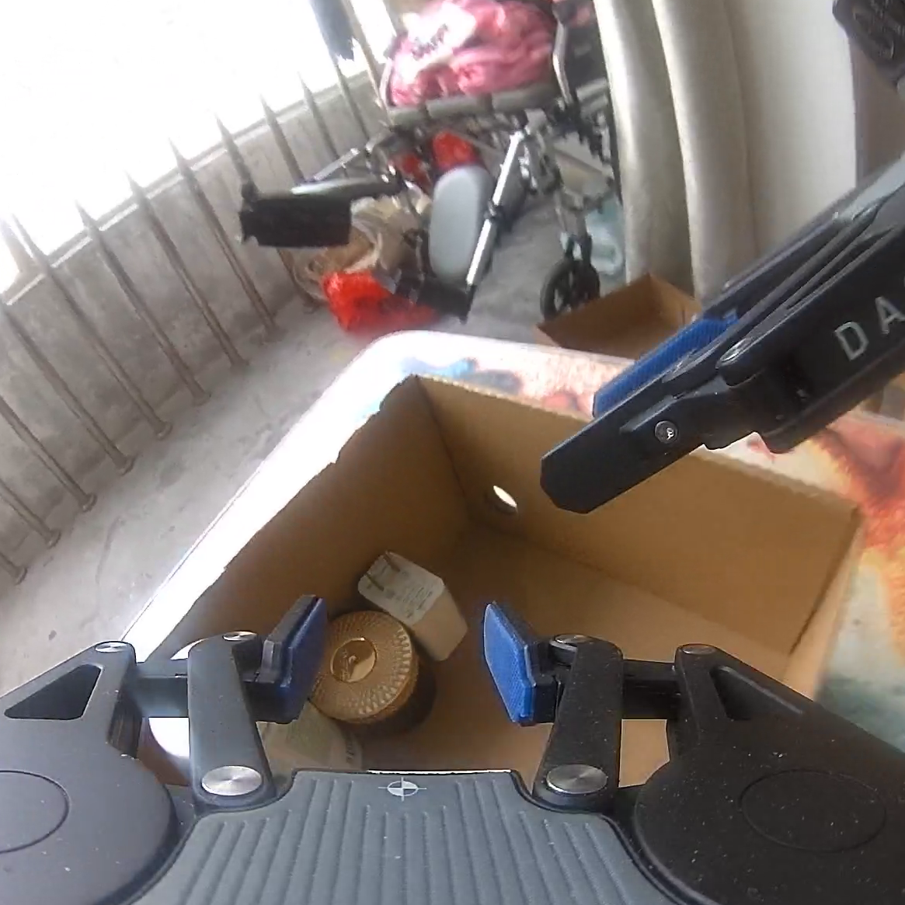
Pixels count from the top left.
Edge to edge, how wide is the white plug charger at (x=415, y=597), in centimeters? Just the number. 2.6
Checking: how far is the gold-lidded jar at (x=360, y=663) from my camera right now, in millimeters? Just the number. 246
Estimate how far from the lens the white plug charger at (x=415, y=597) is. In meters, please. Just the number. 0.253
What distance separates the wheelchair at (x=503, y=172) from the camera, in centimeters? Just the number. 86.9
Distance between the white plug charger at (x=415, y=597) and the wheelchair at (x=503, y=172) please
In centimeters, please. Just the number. 83.9
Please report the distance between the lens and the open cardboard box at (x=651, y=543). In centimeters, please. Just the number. 23.0
